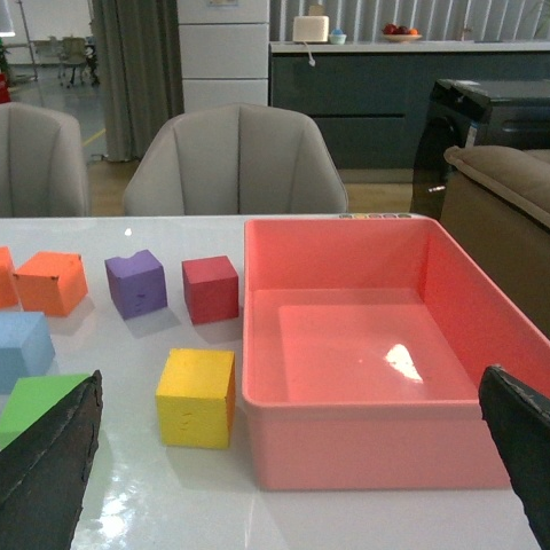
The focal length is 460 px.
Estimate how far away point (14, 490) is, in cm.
6.8
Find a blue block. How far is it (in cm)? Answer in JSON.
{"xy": [9, 348], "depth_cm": 43.5}
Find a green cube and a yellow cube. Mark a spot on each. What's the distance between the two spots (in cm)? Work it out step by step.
Green cube: at (34, 394), depth: about 37.7 cm
Yellow cube: at (195, 394), depth: about 37.5 cm
Offset across the image: about 13.4 cm
Depth offset = 37.7 - 37.5 = 0.2 cm
Distance = sqrt(offset across the image^2 + depth offset^2) = sqrt(13.4^2 + 0.2^2) = 13.4 cm
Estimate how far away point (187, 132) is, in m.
1.006
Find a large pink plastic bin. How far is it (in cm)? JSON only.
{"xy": [376, 325], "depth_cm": 56.1}
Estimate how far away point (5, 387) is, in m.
0.464
